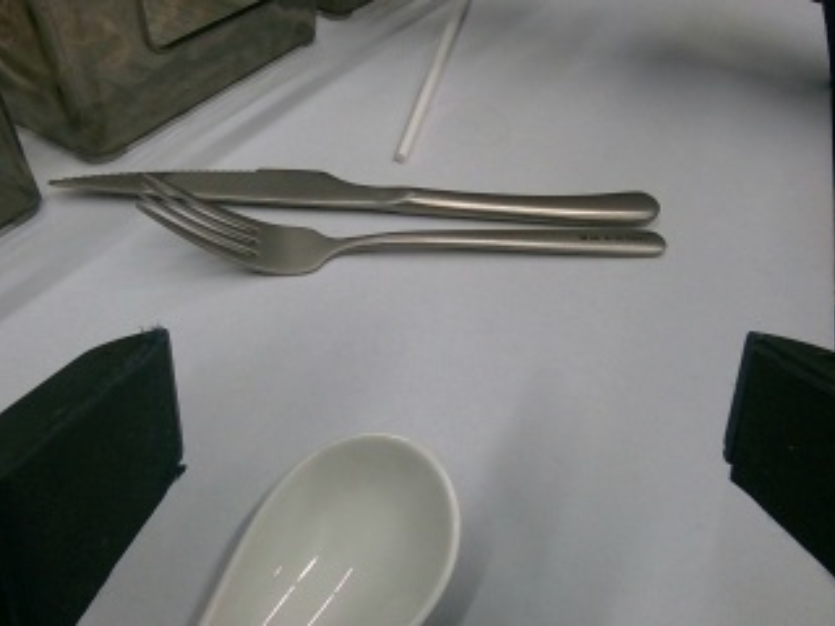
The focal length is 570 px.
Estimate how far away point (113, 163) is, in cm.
22.0
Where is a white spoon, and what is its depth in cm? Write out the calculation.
Location: (343, 559)
Opposite edges: (246, 530), (457, 530)
Apparent size = 457 - 246 = 211 px
True size ~ 5.0 cm
Distance from the camera = focal length * true size / apparent size = 570 * 5.0 / 211 = 13.5 cm
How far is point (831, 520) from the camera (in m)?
0.068
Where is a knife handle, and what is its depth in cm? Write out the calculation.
Location: (604, 209)
Opposite edges: (392, 206), (658, 209)
Apparent size = sqrt((658 - 392)**2 + (209 - 206)**2) = 266 px
True size ~ 11.0 cm
Distance from the camera = focal length * true size / apparent size = 570 * 11.0 / 266 = 23.6 cm
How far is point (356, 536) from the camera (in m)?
0.138
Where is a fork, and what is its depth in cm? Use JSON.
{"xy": [285, 251], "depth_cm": 19.6}
